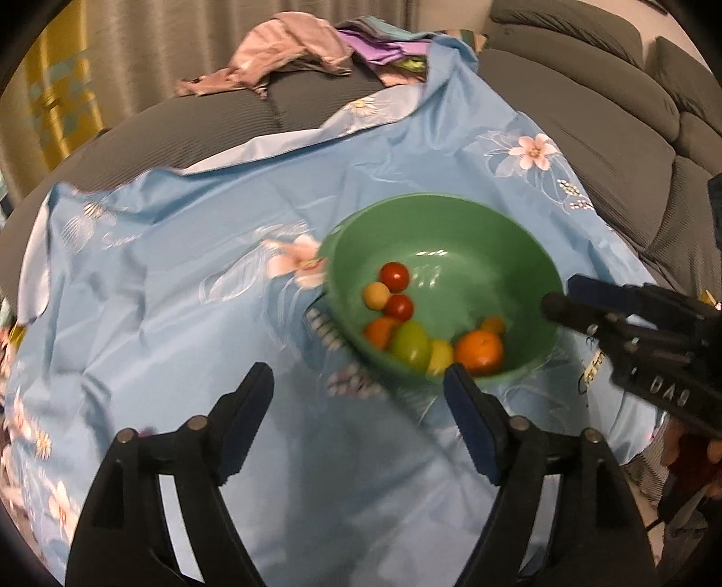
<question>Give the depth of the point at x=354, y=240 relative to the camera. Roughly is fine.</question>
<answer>25 cm</answer>
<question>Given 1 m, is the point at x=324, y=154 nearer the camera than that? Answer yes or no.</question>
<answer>Yes</answer>
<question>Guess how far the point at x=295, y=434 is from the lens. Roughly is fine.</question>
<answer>20 cm</answer>
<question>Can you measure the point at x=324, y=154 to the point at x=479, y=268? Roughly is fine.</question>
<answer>38 cm</answer>
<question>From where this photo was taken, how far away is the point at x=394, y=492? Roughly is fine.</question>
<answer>15 cm</answer>
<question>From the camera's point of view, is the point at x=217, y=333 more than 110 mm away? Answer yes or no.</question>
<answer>Yes</answer>
